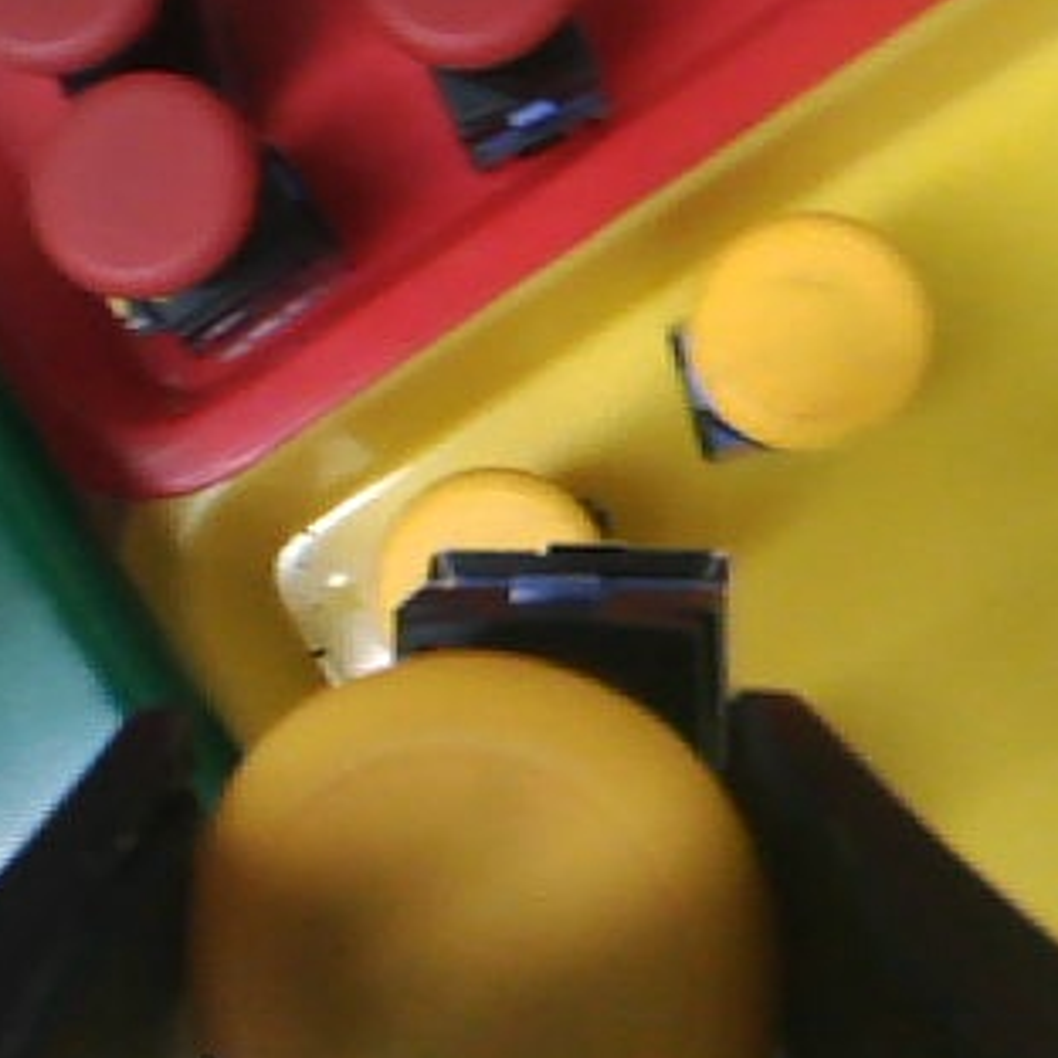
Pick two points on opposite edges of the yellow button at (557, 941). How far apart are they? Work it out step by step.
Real size: about 3.4 cm
Edge pixels: (191, 941), (771, 941)
Apparent size = 771 - 191 = 580 px
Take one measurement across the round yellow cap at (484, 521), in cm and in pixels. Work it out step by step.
Real size: about 3.1 cm
Edge pixels: (380, 558), (569, 492)
Apparent size = sqrt((569 - 380)^2 + (558 - 492)^2) = 200 px
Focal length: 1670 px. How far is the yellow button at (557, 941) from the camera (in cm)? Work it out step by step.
Depth = focal length * real size / apparent size = 1670 * 3.4 / 580 = 9.8 cm
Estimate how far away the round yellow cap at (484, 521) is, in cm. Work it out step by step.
Depth = focal length * real size / apparent size = 1670 * 3.1 / 200 = 25.9 cm
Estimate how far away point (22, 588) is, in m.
0.28
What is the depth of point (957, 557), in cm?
32.7
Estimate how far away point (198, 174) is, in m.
0.27
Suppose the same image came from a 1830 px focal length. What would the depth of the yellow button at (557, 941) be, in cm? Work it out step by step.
Depth = focal length * real size / apparent size = 1830 * 3.4 / 580 = 10.7 cm
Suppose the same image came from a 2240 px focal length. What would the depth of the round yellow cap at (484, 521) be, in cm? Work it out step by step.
Depth = focal length * real size / apparent size = 2240 * 3.1 / 200 = 34.7 cm
